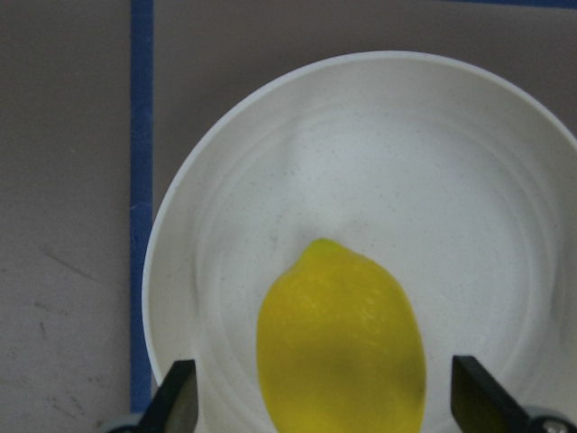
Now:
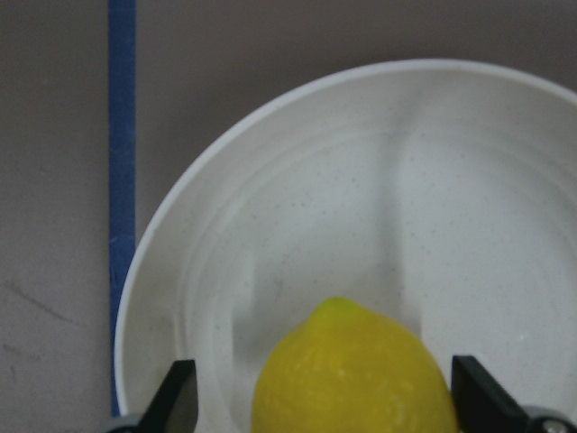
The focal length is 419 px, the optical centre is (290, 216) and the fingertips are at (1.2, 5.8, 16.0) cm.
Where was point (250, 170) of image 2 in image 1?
[249, 143]
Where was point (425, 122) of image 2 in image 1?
[388, 103]
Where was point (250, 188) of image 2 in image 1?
[249, 159]
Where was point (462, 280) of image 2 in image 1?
[422, 233]
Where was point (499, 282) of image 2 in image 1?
[451, 234]
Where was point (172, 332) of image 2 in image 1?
[186, 281]
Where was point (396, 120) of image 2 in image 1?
[365, 101]
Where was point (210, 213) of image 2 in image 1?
[217, 180]
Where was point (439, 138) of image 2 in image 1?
[399, 116]
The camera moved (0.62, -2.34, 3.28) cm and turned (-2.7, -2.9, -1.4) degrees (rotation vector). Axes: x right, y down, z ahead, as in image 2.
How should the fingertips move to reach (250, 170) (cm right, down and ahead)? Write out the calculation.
Same point in image 1: (249, 143)
Lens distortion: small
Without the rotation = (249, 143) rotated by (2.7, 2.9, 1.4) degrees = (272, 122)
Shift in y = 122 - 170 = -48 px
Pixels from centre = 122 - 216 = -94 px
Depth = (focal length * move down - pixels from centre * move ahead) / shift = (419 * (-2.34) - (-94) * 3.28) / (-48) = (-980.46 - (-308.32)) / (-48) = -672.14 / (-48) = 14.0 cm
Right of the camera = (x - centre x) * depth / focal length = (250 - 290) * 14.0 / 419 = -1.3 cm
Down from the camera = (y - centre y) * depth / focal length = (170 - 216) * 14.0 / 419 = -1.5 cm
From the fingertips = (right, down, depth) - fingertips = (-1.3, -1.5, 14.0) - (1.2, 5.8, 16.0) = (-2.5, -7.3, -2.0) cm
Would the fingertips close on that exact spot? no
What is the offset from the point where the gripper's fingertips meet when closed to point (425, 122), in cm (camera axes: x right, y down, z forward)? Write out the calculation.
Same point in image 1: (388, 103)
Lens distortion: small
Without the rotation = (388, 103) rotated by (2.7, 2.9, 1.4) degrees = (415, 83)
Shift in y = 83 - 122 = -39 px
Pixels from centre = 83 - 216 = -133 px
Depth = (focal length * move down - pixels from centre * move ahead) / shift = (419 * (-2.34) - (-133) * 3.28) / (-39) = (-980.46 - (-436.24)) / (-39) = -544.22 / (-39) = 14.0 cm
Right of the camera = (x - centre x) * depth / focal length = (425 - 290) * 14.0 / 419 = 4.5 cm
Down from the camera = (y - centre y) * depth / focal length = (122 - 216) * 14.0 / 419 = -3.1 cm
From the fingertips = (right, down, depth) - fingertips = (4.5, -3.1, 14.0) - (1.2, 5.8, 16.0) = (3.3, -8.9, -2.0) cm
Would the fingertips close on that exact spot? no
